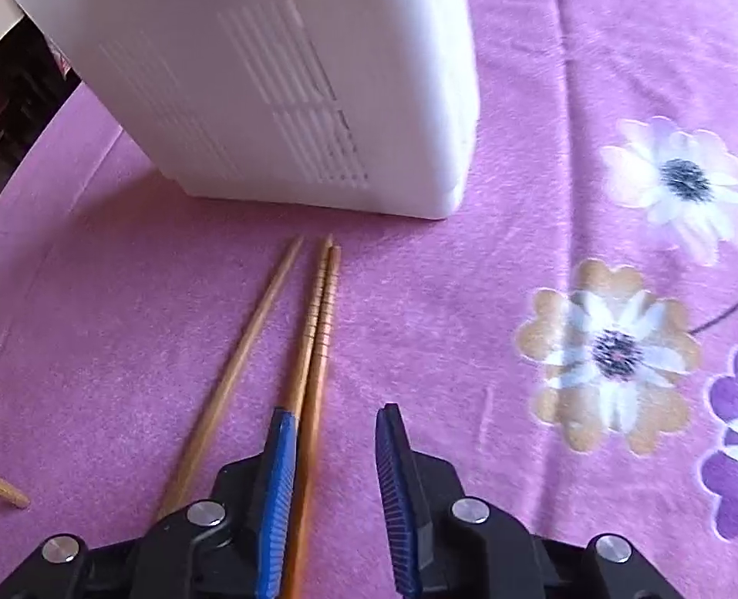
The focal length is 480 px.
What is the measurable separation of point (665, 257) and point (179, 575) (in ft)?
0.56

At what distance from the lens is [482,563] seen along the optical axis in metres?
0.07

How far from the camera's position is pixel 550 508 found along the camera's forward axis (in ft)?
0.39

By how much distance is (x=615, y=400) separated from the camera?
0.422 ft

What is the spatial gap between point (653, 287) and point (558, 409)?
0.182 ft

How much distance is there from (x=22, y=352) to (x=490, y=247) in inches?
9.02

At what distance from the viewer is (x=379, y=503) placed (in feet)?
0.43

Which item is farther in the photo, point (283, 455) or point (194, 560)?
point (283, 455)

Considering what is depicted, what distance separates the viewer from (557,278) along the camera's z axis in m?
0.15

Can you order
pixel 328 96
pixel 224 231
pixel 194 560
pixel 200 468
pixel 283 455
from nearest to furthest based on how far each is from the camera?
pixel 194 560, pixel 283 455, pixel 328 96, pixel 200 468, pixel 224 231

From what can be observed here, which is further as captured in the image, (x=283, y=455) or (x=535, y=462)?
(x=535, y=462)

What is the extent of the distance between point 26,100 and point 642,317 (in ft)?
6.71

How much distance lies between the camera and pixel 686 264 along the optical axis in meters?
0.14

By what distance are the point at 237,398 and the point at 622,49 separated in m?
0.25

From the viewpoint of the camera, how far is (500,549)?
6.9 cm

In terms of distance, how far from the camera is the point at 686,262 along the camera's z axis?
141 mm

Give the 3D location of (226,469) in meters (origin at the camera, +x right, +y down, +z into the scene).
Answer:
(-0.030, 0.037, 0.095)

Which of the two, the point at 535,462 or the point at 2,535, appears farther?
the point at 2,535

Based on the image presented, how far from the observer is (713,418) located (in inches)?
4.59

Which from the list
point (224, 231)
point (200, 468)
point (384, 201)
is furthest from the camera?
point (224, 231)

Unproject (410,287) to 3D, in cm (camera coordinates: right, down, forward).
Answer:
(1.4, -0.4, 16.4)

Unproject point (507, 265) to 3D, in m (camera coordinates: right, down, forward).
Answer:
(0.047, -0.012, 0.158)

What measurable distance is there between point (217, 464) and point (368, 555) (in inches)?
2.35
